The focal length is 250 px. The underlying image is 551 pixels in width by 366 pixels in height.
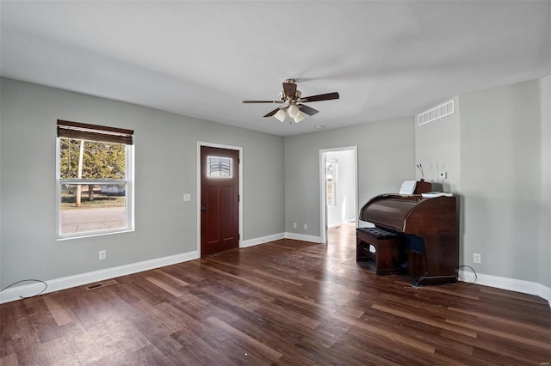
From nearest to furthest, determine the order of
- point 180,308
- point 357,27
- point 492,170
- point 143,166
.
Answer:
point 357,27 → point 180,308 → point 492,170 → point 143,166

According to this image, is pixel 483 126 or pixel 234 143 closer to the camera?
pixel 483 126

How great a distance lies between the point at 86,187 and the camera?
3.45 metres

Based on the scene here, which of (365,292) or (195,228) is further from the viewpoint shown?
(195,228)

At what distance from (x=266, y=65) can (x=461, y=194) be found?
303 cm

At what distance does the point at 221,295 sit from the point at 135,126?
9.16ft

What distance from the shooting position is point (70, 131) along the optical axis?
3.29 metres

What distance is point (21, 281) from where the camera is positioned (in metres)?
2.91

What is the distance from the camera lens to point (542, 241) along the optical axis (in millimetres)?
2906

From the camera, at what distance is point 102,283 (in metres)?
3.34

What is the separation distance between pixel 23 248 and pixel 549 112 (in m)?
6.16

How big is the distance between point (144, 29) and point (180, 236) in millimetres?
3254

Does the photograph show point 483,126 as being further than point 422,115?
No

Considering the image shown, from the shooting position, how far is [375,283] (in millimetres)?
3273

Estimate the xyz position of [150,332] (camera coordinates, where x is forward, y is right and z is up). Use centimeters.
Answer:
(222, -110, -132)

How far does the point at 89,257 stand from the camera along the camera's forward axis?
3396 millimetres

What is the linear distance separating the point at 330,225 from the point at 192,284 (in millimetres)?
5262

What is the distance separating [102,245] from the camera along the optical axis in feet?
11.5

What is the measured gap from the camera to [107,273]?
11.5 ft

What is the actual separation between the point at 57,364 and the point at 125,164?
2650 mm

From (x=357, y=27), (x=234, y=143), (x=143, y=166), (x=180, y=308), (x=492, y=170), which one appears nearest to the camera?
(x=357, y=27)

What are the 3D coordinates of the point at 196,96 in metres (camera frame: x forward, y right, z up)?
(3.50, -1.09, 1.20)

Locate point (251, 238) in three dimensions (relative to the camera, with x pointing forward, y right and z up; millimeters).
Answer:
(5547, -519, -1218)
